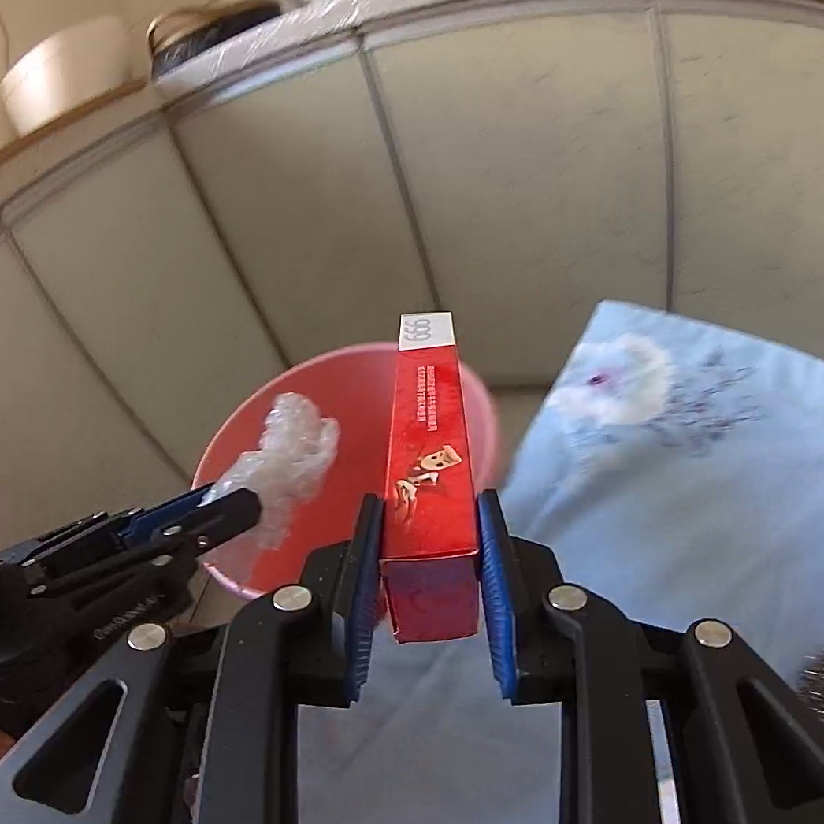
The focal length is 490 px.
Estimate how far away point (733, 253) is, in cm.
62.1
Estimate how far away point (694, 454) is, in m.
0.251
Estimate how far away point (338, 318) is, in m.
0.918
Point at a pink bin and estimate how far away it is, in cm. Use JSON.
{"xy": [349, 383], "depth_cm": 40.6}
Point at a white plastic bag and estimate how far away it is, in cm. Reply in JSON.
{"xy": [283, 472], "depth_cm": 21.9}
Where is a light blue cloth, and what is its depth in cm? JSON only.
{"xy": [695, 472], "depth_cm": 24.4}
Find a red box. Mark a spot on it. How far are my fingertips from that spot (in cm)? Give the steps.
Where the fingertips would meet: pixel (431, 515), depth: about 12.9 cm
Red box: pixel (428, 525), depth: about 11.1 cm
Forward = object depth - fingertip depth = 11.1 - 12.9 = -1.8 cm
Right of the fingertips: about -0.1 cm
Down from the fingertips: about -0.3 cm
Distance = sqrt(forward^2 + right^2 + down^2) = sqrt((-1.8)^2 + (-0.1)^2 + (-0.3)^2) = 1.8 cm
